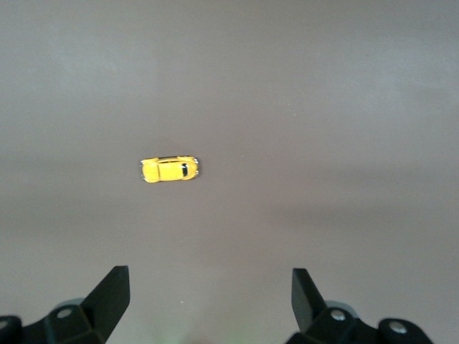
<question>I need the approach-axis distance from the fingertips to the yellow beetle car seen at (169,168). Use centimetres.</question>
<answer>It's 35.9 cm.</answer>
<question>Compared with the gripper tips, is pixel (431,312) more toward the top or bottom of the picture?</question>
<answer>Pixel (431,312) is nearer the bottom of the picture than the gripper tips.</answer>
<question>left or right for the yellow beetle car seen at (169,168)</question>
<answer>The answer is left.</answer>
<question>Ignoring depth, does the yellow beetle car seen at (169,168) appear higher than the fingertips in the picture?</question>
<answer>Yes.</answer>
